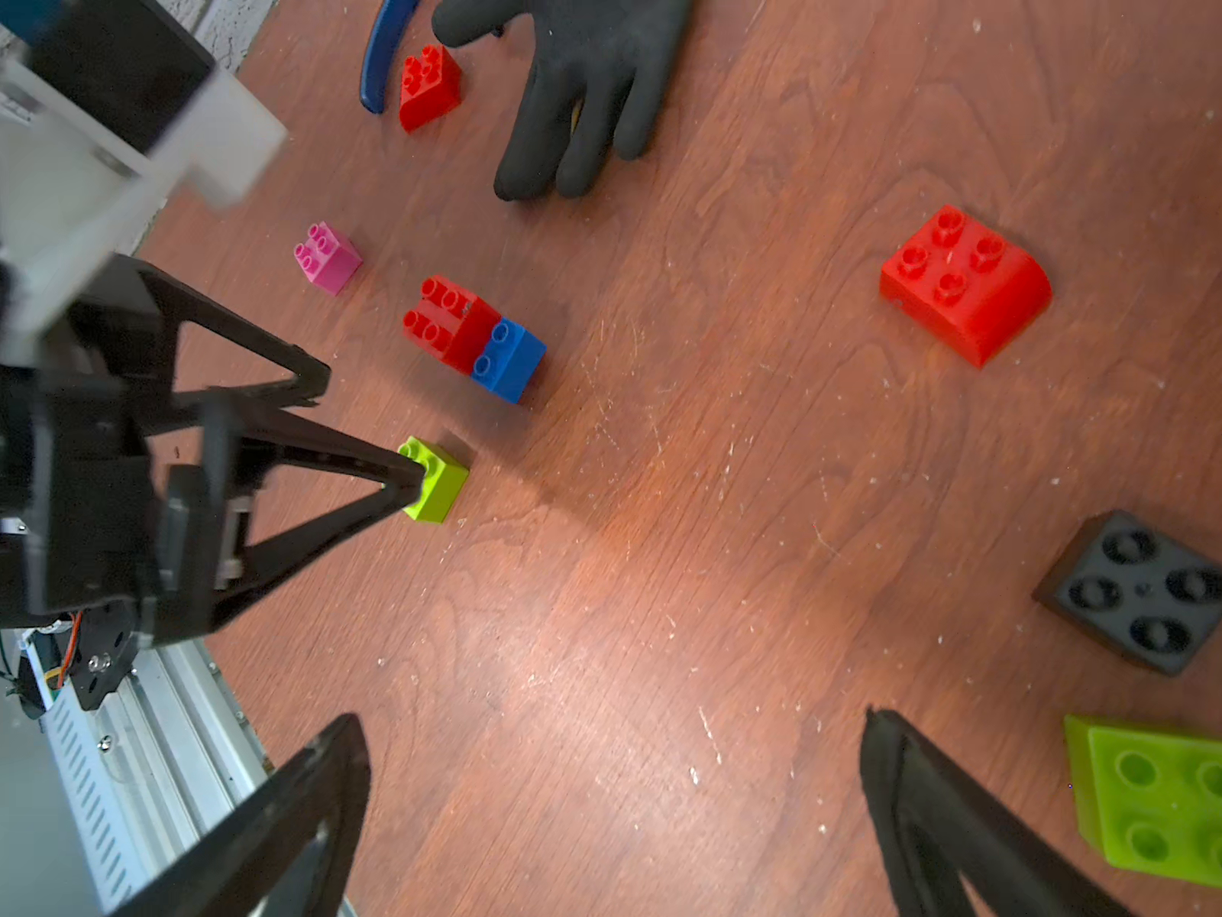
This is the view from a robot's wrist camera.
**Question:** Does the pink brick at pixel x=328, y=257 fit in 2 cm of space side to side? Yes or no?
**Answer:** No.

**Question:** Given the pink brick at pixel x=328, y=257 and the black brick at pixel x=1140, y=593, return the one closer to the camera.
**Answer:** The black brick.

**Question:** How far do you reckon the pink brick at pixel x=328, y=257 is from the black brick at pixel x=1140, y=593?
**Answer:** 41.9 cm.

